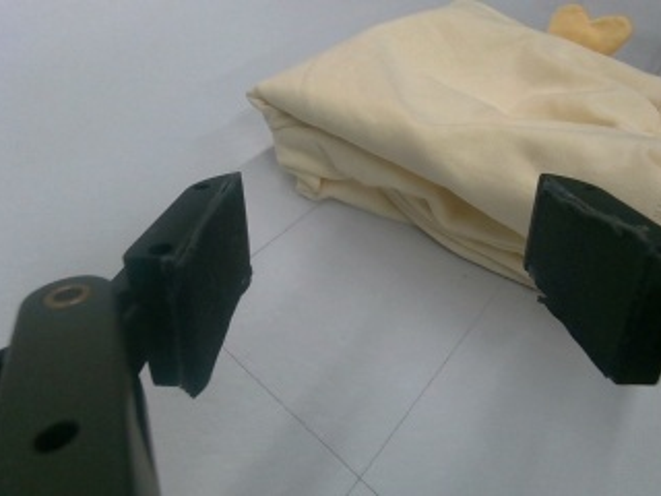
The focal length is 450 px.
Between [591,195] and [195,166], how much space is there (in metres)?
0.186

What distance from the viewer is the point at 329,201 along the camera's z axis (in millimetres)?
226

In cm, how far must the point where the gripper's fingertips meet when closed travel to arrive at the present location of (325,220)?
11.3

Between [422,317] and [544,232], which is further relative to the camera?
[422,317]

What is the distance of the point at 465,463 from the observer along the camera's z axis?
0.162 meters

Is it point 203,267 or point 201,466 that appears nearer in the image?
point 203,267

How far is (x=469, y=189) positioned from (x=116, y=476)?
0.482 feet

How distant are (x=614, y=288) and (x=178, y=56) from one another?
274mm

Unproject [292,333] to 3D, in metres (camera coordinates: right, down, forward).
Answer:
(-0.015, 0.035, 0.184)

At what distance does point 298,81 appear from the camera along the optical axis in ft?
0.658

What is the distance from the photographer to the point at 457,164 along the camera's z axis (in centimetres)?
16.5

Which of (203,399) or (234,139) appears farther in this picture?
(234,139)

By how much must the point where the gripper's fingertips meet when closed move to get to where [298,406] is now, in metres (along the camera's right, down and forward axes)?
(-0.023, 0.063, 0.060)

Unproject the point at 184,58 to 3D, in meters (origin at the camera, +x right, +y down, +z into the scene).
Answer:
(-0.088, -0.115, 0.277)

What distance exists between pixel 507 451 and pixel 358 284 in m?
0.089

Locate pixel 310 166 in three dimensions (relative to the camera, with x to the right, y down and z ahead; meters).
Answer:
(-0.009, -0.039, 0.217)

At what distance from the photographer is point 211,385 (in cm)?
16.9

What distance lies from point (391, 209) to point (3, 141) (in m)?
0.189

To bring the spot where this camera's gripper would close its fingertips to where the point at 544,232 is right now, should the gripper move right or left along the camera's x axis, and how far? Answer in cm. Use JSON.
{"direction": "right", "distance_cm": 3.8}

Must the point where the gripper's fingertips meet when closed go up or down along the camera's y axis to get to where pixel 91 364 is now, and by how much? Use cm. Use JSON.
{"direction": "down", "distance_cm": 2.0}

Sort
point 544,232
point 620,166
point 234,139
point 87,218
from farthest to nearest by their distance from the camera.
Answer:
point 234,139 > point 87,218 > point 620,166 > point 544,232

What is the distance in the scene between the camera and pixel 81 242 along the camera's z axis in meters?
0.197

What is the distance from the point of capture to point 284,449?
158 mm

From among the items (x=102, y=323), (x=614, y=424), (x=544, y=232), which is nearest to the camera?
(x=102, y=323)

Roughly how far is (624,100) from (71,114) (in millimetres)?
267

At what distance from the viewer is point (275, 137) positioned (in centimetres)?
21.7

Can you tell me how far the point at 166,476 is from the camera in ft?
0.493
